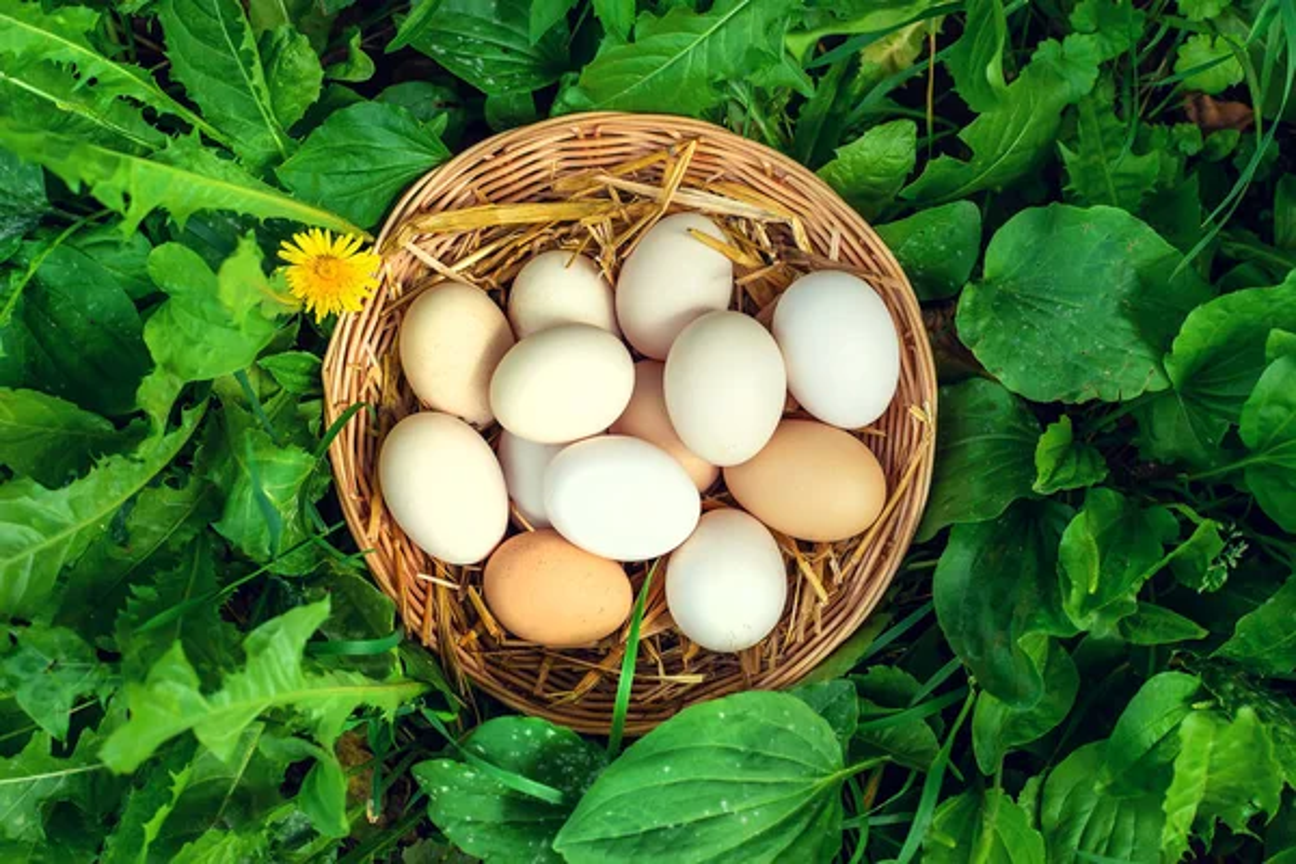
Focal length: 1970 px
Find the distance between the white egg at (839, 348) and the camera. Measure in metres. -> 0.74
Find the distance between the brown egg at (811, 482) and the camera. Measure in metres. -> 0.74
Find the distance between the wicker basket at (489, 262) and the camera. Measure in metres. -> 0.78
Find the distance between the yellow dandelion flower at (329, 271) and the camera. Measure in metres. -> 0.72
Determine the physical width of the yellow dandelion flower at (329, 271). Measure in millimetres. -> 38
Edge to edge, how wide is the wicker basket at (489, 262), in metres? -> 0.23
